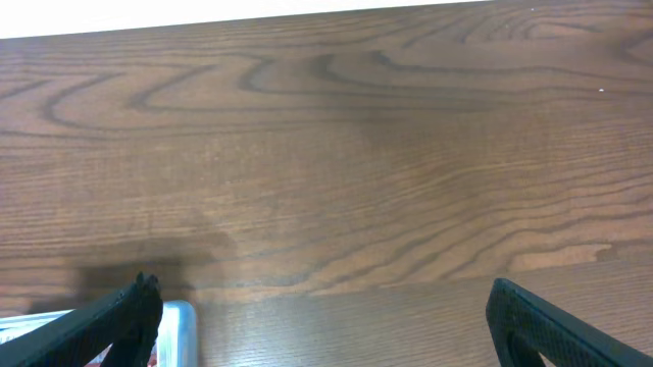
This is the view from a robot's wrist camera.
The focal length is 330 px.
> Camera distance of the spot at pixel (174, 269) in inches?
The camera is 14.1 inches from the spot at pixel (174, 269).
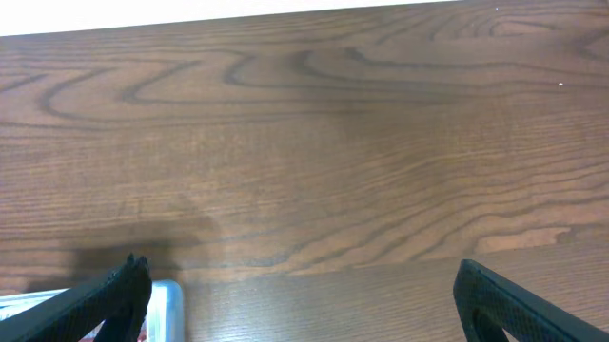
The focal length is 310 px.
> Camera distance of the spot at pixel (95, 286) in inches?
The camera is 2.9 inches from the spot at pixel (95, 286).
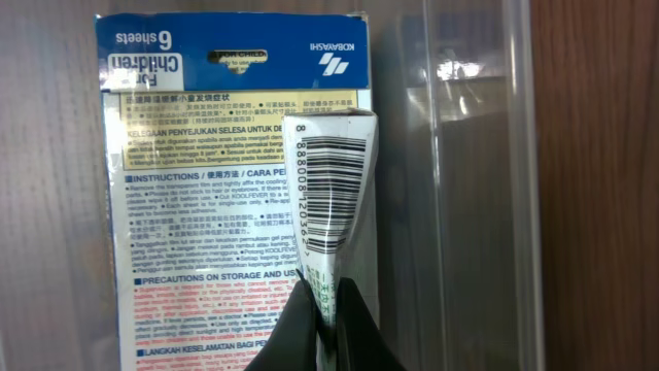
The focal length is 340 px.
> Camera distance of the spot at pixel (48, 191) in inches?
The camera is 5.8 inches from the spot at pixel (48, 191).
